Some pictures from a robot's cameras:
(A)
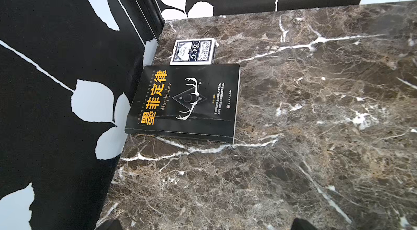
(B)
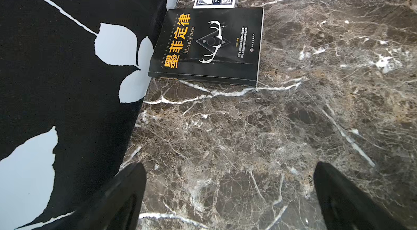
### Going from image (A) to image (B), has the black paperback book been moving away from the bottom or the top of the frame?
The bottom

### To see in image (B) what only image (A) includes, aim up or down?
Up

